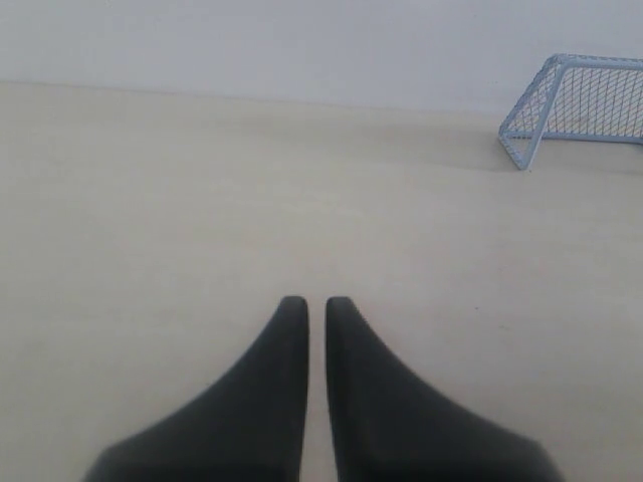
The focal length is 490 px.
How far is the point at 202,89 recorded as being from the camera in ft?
2.246

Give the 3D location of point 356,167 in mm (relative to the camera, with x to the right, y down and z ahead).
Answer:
(40, -57, 545)

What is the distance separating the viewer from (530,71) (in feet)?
2.173

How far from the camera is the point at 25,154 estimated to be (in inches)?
20.60

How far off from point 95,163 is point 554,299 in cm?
45.1

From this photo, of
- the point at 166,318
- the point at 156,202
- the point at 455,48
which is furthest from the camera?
the point at 455,48

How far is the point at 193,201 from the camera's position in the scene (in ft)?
1.544

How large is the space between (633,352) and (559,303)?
2.25 inches

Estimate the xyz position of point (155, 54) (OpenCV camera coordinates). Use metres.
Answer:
(-0.216, -0.216, 0.656)

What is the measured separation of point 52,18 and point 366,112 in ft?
1.367

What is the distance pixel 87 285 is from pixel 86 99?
0.371 metres

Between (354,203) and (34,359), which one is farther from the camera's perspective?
(354,203)

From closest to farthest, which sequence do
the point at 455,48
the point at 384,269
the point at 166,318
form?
the point at 166,318, the point at 384,269, the point at 455,48

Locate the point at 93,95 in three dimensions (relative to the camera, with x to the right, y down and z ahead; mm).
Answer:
(-300, -163, 662)

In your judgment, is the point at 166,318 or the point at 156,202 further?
the point at 156,202

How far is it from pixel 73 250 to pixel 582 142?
1.942 ft

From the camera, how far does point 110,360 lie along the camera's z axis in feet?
1.055

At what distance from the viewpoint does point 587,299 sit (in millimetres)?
388

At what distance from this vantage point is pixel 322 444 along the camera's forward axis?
0.280 metres

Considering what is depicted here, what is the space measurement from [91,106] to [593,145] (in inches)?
24.99

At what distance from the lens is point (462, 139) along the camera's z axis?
0.624 metres

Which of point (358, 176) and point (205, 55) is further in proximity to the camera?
point (205, 55)

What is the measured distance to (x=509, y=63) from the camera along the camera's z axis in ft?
2.149
